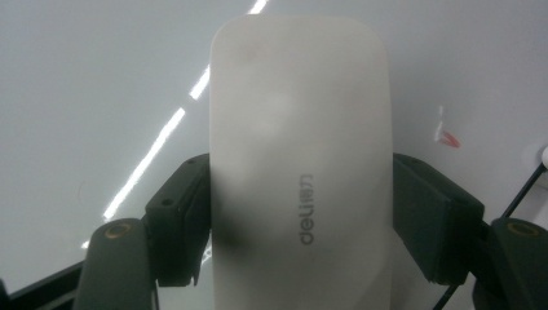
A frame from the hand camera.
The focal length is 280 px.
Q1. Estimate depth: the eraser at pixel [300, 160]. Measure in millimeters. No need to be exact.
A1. The camera is 83 mm from the eraser at pixel [300, 160].

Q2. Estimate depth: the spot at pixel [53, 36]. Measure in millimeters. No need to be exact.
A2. The camera is 156 mm from the spot at pixel [53, 36].

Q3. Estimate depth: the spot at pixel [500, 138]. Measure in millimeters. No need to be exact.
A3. The camera is 129 mm from the spot at pixel [500, 138].

